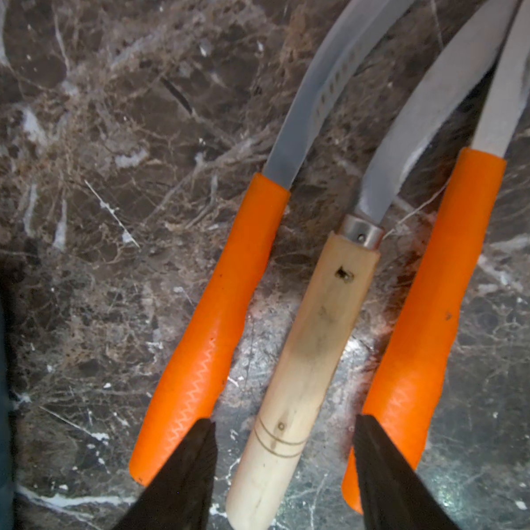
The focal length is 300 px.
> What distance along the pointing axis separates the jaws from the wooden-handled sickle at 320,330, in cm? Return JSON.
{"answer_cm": 2.5}
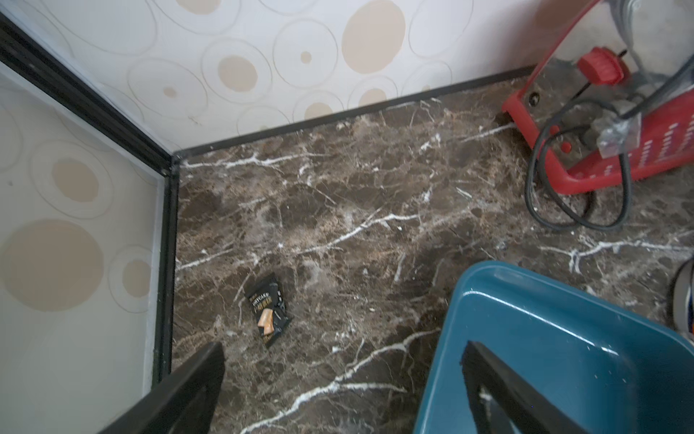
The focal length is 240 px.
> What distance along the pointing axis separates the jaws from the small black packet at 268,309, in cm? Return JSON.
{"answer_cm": 17.8}
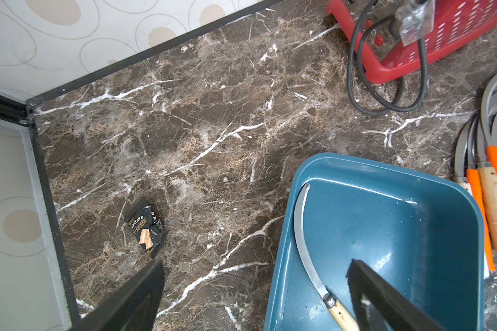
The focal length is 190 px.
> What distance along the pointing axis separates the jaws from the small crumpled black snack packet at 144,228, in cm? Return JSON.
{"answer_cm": 15.7}
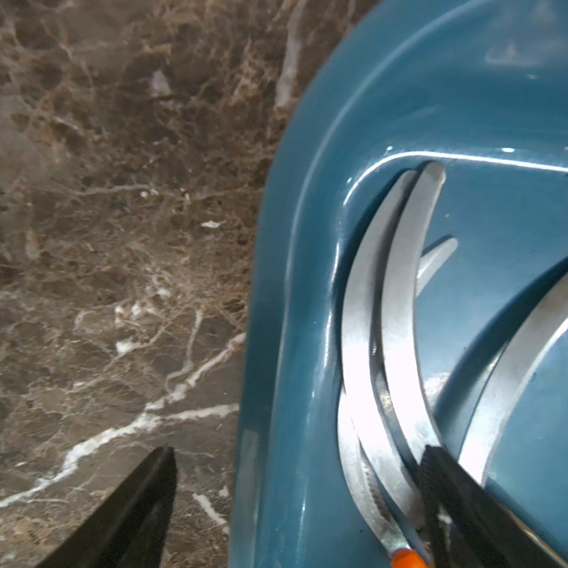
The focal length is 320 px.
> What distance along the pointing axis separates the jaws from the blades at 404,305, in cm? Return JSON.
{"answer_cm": 4.6}
